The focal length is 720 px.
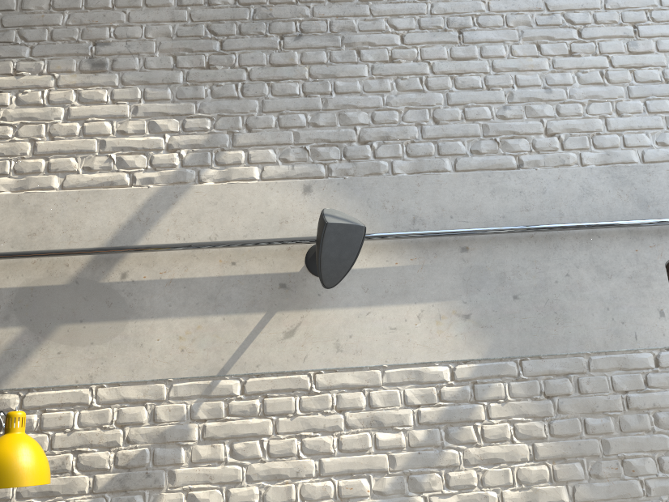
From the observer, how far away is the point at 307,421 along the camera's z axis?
2.74 meters

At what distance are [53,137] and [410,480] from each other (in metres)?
1.99

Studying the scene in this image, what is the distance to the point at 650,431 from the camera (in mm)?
2756

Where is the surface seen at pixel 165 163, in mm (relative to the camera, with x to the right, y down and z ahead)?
(-701, -366, 2985)

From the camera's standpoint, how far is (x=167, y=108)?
305cm

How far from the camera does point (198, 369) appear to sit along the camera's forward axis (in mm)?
2780

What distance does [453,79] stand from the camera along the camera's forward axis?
123 inches

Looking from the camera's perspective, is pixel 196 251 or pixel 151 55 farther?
pixel 151 55

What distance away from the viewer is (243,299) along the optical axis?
285 cm

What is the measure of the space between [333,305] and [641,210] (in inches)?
53.6

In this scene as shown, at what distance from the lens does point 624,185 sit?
2998 millimetres

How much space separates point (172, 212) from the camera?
2.93 m

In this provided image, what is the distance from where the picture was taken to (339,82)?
3.10 metres

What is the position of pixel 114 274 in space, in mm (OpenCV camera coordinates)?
(-865, 92, 2865)

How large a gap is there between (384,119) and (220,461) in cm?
152

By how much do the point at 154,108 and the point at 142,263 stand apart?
2.21 feet

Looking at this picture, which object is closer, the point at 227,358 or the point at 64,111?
the point at 227,358

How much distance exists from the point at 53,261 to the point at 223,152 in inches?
31.3

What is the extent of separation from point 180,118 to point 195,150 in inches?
6.5

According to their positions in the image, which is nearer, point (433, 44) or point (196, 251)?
point (196, 251)

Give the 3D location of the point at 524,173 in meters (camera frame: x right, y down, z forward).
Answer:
(0.81, -0.33, 3.00)
